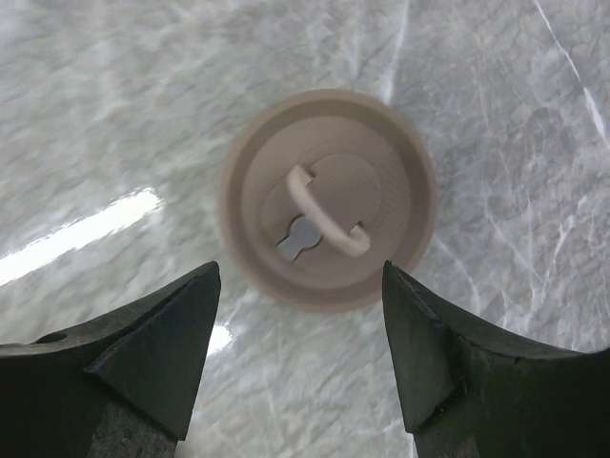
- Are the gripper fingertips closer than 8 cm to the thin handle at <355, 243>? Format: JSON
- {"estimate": true}
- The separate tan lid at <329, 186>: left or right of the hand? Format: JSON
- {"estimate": "right"}
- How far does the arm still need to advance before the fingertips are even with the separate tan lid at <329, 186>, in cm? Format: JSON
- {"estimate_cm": 5.6}
